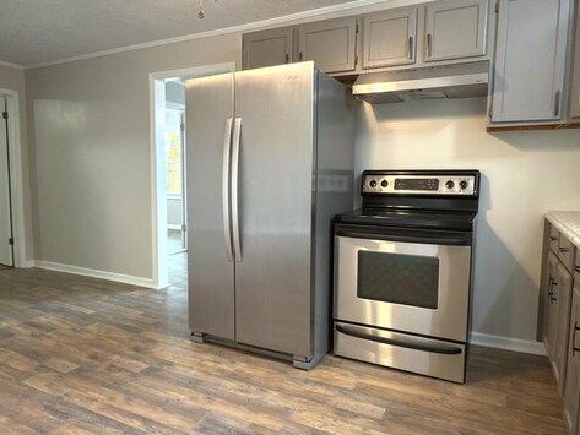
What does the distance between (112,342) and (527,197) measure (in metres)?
2.98

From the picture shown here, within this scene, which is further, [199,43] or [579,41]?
[199,43]

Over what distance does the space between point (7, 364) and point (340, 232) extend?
2244mm

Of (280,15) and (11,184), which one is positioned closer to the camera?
(280,15)

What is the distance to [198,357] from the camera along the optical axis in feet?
8.49

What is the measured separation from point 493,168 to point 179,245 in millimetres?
4867

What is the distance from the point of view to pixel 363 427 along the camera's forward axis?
1925 mm

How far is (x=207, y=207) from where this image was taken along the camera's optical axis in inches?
103

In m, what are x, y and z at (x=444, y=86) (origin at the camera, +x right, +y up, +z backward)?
(0.87, 0.75, -2.30)

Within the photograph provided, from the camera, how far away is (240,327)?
8.57 ft

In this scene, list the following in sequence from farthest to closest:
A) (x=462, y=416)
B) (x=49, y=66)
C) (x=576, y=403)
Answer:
(x=49, y=66) > (x=462, y=416) > (x=576, y=403)

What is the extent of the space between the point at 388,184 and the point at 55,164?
388 centimetres

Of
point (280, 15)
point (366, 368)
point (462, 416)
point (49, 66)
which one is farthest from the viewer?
point (49, 66)

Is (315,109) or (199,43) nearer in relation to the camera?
(315,109)

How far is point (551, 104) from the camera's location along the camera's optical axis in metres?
2.31

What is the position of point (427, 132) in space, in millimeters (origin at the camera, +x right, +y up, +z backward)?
(966, 603, -2872)

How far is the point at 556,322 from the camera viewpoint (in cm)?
220

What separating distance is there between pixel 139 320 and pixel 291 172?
6.13 ft

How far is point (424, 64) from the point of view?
2496 mm

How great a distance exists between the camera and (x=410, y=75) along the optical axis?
96.0 inches

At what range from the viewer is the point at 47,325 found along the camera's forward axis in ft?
9.93

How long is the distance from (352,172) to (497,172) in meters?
0.95

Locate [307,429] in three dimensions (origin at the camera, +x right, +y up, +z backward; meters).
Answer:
(0.07, -0.99, -1.89)
